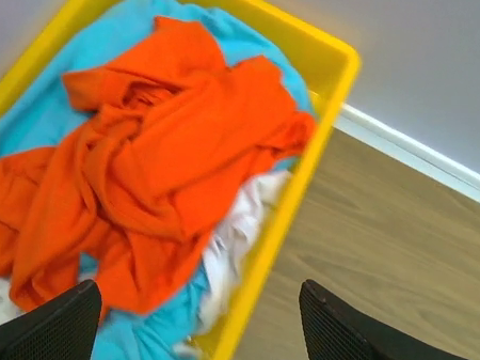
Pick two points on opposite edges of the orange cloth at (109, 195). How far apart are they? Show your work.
True size ~ 23.7 cm
Endpoints: (16, 302), (225, 65)
Size in the image = sqrt((225 - 16)**2 + (302 - 65)**2) = 316 px
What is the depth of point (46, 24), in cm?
34.8
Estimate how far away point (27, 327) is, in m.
0.099
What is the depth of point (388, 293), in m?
0.384
